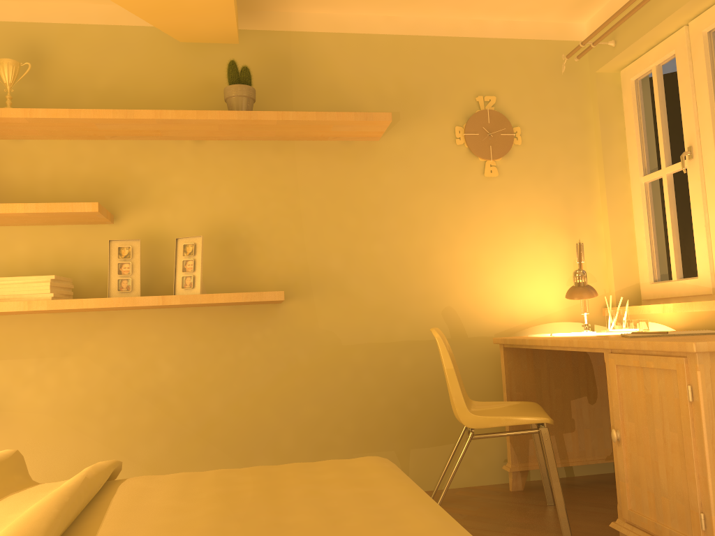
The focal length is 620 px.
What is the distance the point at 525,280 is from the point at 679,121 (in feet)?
3.40

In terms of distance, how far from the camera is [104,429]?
9.09ft

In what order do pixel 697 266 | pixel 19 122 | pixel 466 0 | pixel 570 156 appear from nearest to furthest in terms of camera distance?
pixel 19 122 → pixel 697 266 → pixel 466 0 → pixel 570 156

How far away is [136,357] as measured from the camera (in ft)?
9.27

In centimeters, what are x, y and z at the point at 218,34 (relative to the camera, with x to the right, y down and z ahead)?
(-63, -106, 280)

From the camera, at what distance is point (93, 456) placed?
9.03ft

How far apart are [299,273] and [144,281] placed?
0.72m

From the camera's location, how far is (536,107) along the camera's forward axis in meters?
3.30

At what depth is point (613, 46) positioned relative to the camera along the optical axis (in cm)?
314

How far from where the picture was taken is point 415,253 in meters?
3.10

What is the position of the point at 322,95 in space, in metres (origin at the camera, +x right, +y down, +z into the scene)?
(-0.17, -0.87, 3.10)

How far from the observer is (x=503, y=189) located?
322 centimetres

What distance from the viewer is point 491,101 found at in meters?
3.25

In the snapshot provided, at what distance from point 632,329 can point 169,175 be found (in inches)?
89.4

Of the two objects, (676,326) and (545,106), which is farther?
(545,106)

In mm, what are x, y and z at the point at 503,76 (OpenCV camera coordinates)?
(772, -1016, 3284)

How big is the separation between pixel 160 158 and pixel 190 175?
0.16 metres

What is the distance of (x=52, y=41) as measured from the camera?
291cm

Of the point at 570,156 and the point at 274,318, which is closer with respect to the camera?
the point at 274,318

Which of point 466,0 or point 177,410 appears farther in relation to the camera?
point 466,0

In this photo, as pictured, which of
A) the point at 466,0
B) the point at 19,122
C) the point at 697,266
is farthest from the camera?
the point at 466,0

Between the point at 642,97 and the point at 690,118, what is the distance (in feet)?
1.39

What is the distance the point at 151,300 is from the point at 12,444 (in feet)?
3.02
